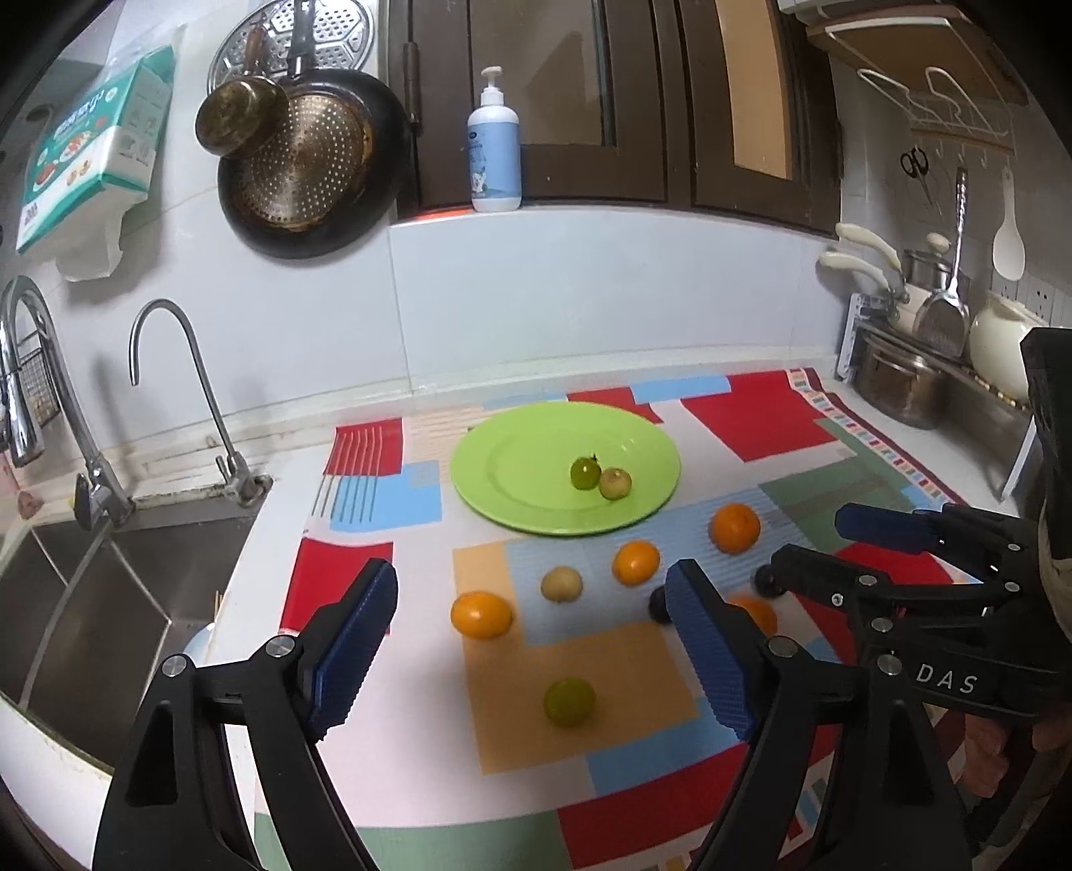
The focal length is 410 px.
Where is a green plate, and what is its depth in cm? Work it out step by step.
Location: (510, 463)
Opposite edges: (449, 469), (681, 469)
Span in the image = 681 - 449 = 232 px
True span ≈ 21.7 cm
Depth = focal length * true span / span in the image = 410 * 21.7 / 232 = 38.3 cm
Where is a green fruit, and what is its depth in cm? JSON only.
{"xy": [585, 473], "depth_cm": 36.3}
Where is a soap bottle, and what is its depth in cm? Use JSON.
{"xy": [494, 155], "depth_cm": 36.4}
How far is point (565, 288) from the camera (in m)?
0.46
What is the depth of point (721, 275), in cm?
48.3
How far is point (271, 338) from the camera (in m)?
0.41
